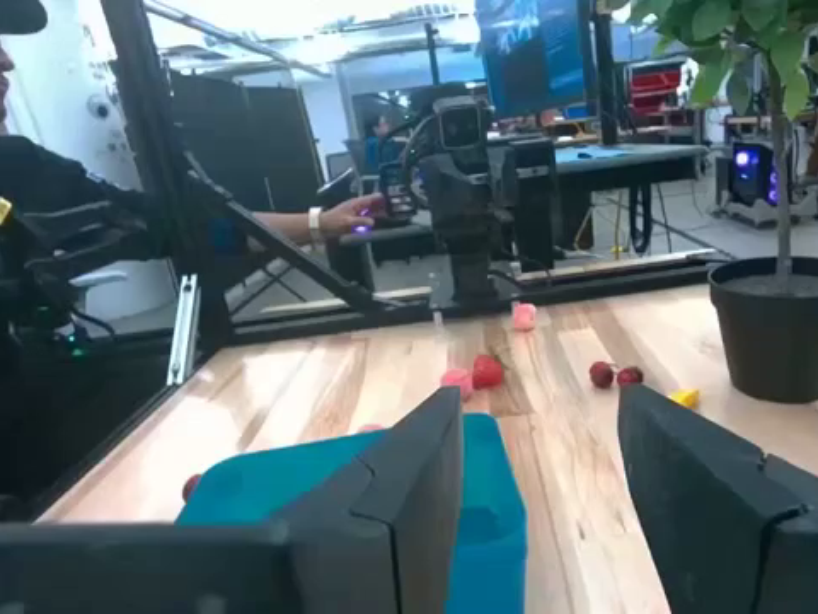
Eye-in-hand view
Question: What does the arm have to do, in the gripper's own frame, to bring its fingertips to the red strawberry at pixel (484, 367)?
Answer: Left: 16 millimeters, down: 191 millimeters, forward: 398 millimeters

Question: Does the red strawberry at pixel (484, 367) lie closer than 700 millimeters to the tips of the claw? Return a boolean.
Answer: True

